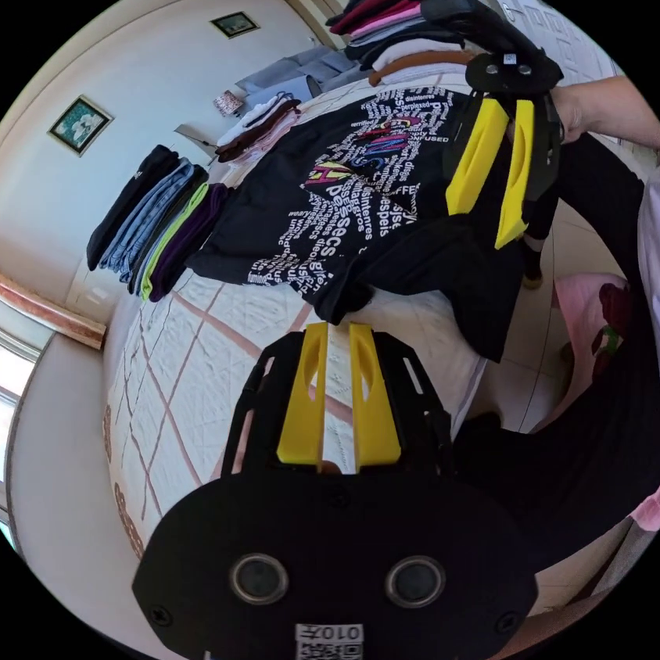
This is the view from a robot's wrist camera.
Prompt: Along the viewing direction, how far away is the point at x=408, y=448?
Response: 6.2 centimeters

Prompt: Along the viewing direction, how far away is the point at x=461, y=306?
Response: 17.8 centimeters

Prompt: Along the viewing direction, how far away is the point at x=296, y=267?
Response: 24.9 centimeters

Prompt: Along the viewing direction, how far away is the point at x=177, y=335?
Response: 43.7 centimeters

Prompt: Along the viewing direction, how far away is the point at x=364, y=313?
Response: 21.7 centimeters

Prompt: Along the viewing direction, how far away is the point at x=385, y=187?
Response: 26.0 centimeters

